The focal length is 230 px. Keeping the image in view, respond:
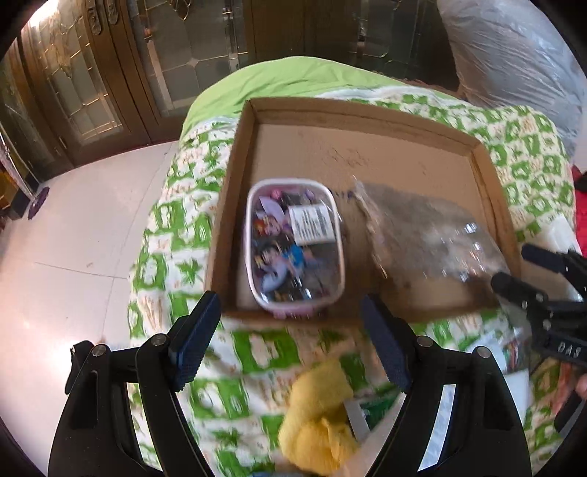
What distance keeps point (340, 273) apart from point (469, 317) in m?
0.154

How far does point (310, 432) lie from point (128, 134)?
1.460 meters

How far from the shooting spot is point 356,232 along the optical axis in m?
0.189

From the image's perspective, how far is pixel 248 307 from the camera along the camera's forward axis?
164 mm

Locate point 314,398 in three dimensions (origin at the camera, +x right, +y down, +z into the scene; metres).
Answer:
(0.015, 0.104, 0.121)

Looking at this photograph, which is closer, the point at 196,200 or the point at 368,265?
the point at 368,265

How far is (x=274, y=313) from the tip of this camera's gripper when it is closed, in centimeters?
2.6

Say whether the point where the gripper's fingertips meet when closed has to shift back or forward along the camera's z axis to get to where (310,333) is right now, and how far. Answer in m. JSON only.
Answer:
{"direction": "forward", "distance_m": 0.029}

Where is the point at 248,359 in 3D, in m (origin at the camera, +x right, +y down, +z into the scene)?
(-0.031, 0.088, 0.148)

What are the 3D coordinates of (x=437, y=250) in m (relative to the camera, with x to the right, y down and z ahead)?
(0.122, 0.008, 0.160)

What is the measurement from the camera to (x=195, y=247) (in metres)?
0.178

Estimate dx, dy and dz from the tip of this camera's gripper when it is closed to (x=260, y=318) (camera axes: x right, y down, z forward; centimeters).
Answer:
(-2.1, 1.9, 1.6)

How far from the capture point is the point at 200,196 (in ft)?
0.693

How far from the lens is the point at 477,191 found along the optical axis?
0.692ft

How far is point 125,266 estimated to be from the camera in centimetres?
66.7

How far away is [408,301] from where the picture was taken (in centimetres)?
17.3

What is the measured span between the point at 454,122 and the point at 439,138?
0.049m

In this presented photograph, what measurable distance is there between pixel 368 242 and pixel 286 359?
0.383 ft

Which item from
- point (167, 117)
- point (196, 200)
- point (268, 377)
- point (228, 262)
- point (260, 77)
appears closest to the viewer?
point (268, 377)

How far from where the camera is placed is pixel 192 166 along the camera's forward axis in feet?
0.801

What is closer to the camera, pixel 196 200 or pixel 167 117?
pixel 196 200

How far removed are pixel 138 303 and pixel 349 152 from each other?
10.04 inches

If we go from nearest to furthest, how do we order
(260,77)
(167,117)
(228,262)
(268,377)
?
(268,377), (228,262), (260,77), (167,117)

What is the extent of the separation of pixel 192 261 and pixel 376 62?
1.044 metres

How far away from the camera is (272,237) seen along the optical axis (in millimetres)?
156

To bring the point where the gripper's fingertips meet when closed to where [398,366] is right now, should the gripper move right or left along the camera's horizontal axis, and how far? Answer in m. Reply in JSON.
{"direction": "right", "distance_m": 0.042}

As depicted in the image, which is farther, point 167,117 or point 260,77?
point 167,117
